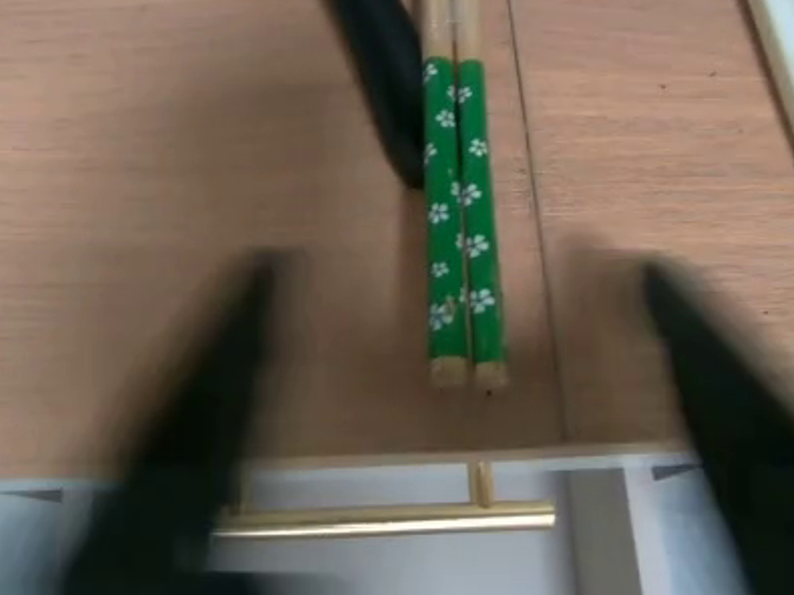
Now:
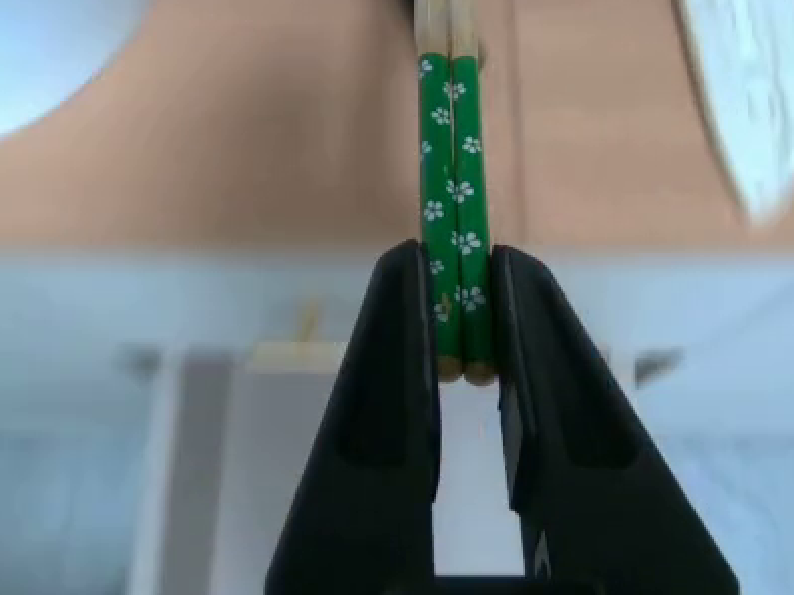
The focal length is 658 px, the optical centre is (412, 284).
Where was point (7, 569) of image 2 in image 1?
out of view
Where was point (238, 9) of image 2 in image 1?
[116, 62]
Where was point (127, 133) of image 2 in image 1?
out of view
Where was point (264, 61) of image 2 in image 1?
[154, 143]
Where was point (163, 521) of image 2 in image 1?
out of view
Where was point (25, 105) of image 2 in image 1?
out of view
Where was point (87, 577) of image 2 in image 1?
out of view
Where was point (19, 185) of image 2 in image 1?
out of view
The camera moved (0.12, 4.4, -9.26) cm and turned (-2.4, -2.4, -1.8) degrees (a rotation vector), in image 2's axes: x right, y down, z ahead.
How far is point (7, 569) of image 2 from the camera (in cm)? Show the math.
Same point in image 1: out of view, so can't triangulate
Depth by eye ≈ 91.5 cm
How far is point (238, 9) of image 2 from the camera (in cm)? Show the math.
Same point in image 1: (116, 62)
Lens distortion: small
Without the rotation = (116, 62) rotated by (2.4, 2.4, 1.8) degrees = (152, 26)
Disparity in x = 152 − 238 = -86 px
Pixels from centre = 152 − 412 = -260 px
Depth = (focal length × move right − pixels from centre × move ahead) ÷ disparity = (658 × 0.12 − (-260) × (-9.26)) ÷ (-86) = (78.96 − 2407.6) ÷ (-86) = -2328.64 ÷ (-86) = 27.1 cm
